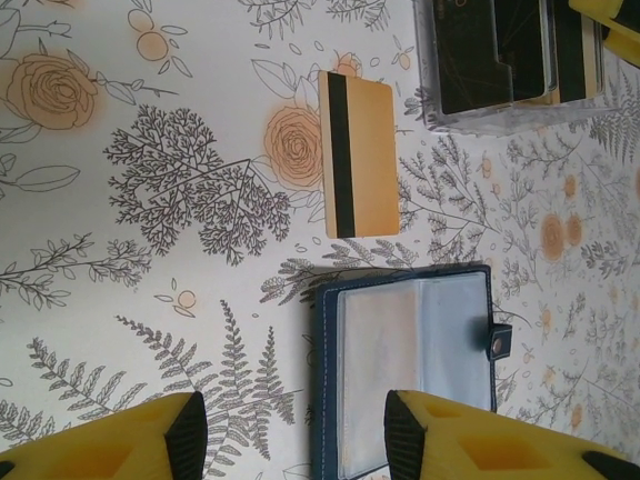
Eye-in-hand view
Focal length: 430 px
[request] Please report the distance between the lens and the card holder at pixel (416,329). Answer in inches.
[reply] 9.6 inches.
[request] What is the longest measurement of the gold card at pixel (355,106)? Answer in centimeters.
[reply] 8.5 centimeters.
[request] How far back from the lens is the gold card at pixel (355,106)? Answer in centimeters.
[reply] 23.2 centimeters.
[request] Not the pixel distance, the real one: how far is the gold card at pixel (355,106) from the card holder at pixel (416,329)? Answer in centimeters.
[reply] 12.8 centimeters.
